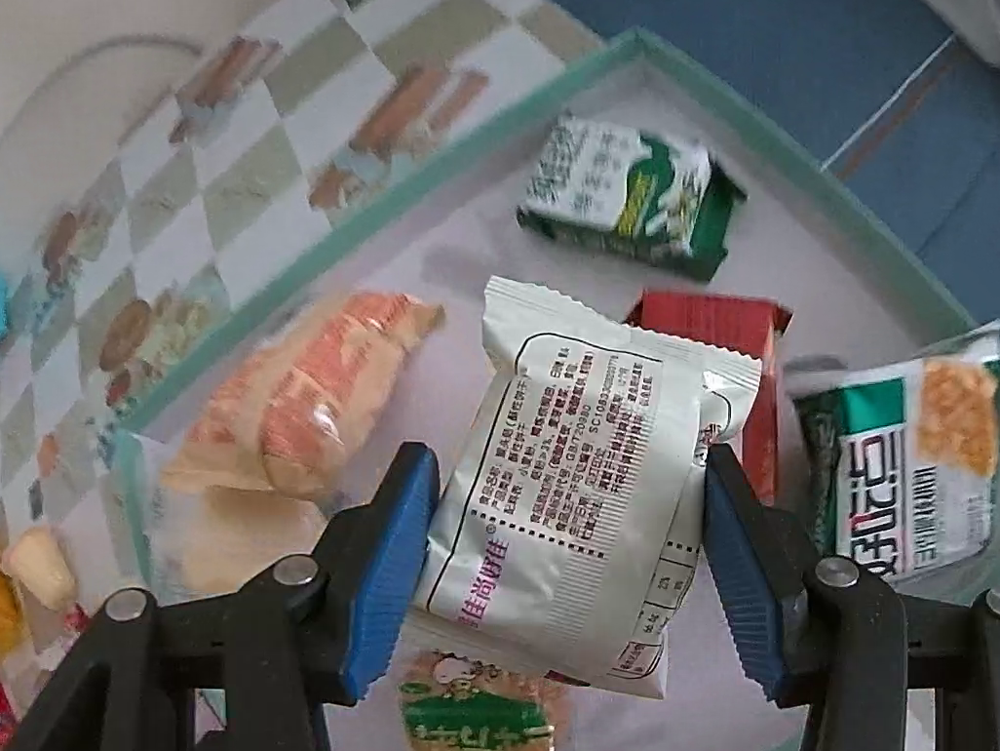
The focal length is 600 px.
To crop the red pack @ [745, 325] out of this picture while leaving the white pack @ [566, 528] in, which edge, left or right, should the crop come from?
right

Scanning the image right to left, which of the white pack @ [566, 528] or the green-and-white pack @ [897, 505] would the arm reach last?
the white pack

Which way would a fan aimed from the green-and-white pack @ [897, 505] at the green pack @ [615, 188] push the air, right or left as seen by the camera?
left

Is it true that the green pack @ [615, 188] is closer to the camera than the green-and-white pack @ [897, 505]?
no

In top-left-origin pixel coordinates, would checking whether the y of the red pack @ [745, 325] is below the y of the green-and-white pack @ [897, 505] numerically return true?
yes

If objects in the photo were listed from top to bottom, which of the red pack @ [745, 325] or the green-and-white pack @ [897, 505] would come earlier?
the red pack

